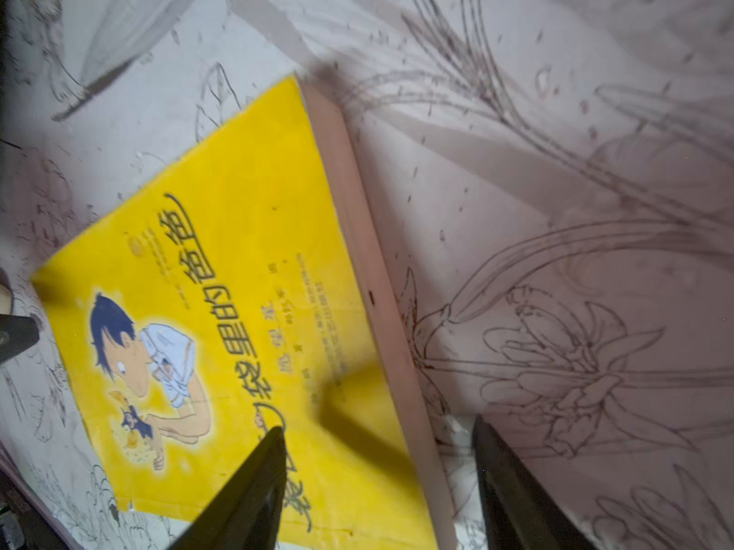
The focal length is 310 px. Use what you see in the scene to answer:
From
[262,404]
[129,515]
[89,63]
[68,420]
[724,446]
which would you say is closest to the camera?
[724,446]

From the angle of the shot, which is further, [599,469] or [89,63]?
[89,63]

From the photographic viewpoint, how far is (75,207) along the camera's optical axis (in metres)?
0.202

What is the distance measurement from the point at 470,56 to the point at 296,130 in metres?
0.052

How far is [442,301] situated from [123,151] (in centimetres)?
18.2

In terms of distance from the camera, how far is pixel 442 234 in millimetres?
94

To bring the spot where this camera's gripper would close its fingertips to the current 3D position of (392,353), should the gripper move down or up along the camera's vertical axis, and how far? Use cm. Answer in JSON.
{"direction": "up", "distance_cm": 2.6}

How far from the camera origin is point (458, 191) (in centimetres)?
9.0

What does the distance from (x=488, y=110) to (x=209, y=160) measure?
90 mm

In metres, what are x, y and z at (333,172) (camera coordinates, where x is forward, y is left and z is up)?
(0.091, 0.010, 0.028)

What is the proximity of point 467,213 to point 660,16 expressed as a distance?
0.184 feet

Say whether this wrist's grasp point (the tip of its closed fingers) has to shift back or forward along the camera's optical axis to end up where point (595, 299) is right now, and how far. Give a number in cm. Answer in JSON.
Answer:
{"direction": "back", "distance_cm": 1.8}

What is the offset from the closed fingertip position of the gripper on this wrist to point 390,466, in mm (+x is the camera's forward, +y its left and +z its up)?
(0, -5, -6)

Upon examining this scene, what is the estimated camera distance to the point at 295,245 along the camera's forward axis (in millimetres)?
98

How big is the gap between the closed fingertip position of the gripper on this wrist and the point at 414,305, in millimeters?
42

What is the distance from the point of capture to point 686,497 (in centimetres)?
7.5

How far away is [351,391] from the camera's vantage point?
9.7 cm

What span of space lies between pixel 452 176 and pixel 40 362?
0.359 meters

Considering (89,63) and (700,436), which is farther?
(89,63)

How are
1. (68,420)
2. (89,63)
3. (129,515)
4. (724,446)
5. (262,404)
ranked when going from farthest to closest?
(68,420), (129,515), (89,63), (262,404), (724,446)

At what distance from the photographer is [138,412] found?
0.167 meters

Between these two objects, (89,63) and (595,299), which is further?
(89,63)

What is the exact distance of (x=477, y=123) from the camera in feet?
0.277

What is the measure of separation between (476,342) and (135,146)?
18.6 centimetres

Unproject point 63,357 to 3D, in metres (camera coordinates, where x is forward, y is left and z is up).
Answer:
(0.189, 0.176, -0.045)

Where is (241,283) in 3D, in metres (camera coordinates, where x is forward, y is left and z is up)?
(0.113, 0.044, -0.003)

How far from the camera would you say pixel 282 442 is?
9.3 centimetres
